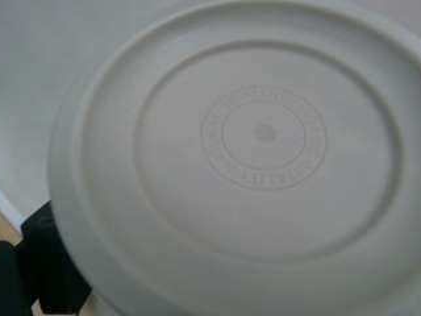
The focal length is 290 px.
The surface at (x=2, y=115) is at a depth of 5 in.
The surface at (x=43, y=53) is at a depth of 5 in.
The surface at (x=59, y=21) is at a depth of 5 in.
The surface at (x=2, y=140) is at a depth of 5 in.
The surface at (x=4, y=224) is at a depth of 6 in.
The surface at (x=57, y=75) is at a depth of 5 in.
